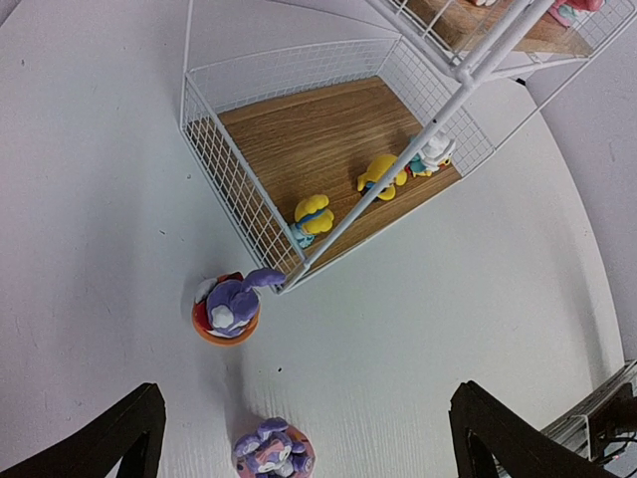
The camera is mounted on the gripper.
(1) how far in front of the tool tip is the toy near (313,216), along the approach
Solution: 0.18 m
(2) Distance from the jaw tips to the purple long-eared bunny near (233,301) along the approach axis?
Solution: 0.10 m
(3) Is the gripper currently to the right of the purple long-eared bunny near (233,301), so that it must move left?
Solution: Yes
